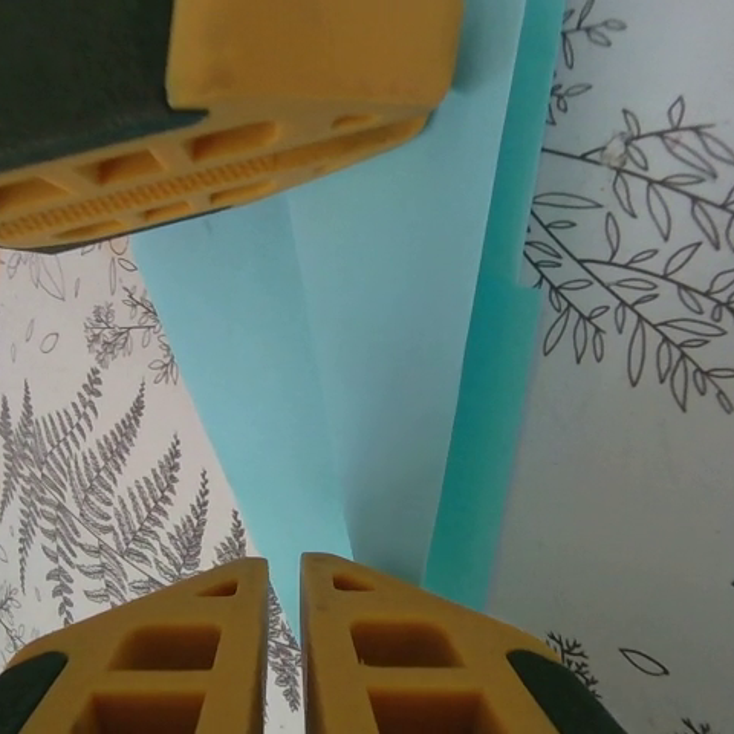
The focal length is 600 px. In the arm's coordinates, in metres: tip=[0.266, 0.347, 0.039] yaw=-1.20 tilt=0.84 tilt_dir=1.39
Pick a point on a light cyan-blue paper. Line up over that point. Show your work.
Light cyan-blue paper: at (315, 305)
Going straight down, the gripper lands at: (376, 545)
Gap right in the image ≈ -0.012 m
Gap up in the image ≈ 0.044 m
Image right, in the arm's axes = (cos(yaw), sin(yaw)) = (cos(-1.20), sin(-1.20)) = (0.362, -0.932)
Image up, in the arm's axes = (-sin(yaw), cos(yaw)) = (0.932, 0.362)
Move = gap right · image right + gap up · image up = -0.012 · (0.362, -0.932) + 0.044 · (0.932, 0.362) = (0.037, 0.027) m
New position = tip + move = (0.266, 0.347) + (0.037, 0.027) = (0.303, 0.374) m
Length of the move = √(0.037² + 0.027²) = 0.046 m
Lined up before moving (within 0.02 m)? 0.046 ≥ 0.02, so no
